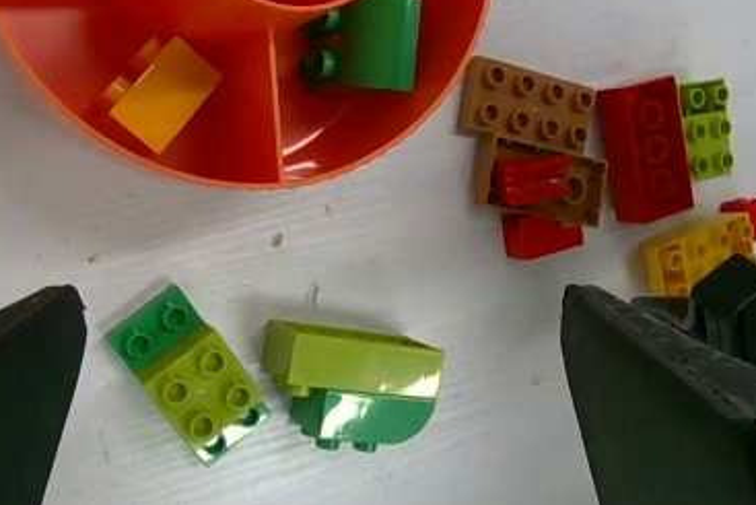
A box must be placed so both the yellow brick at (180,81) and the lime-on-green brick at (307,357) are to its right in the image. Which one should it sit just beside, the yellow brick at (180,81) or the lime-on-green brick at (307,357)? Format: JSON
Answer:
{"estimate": "the yellow brick"}
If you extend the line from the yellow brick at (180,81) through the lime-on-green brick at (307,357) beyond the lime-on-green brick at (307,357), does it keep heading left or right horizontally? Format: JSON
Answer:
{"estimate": "right"}
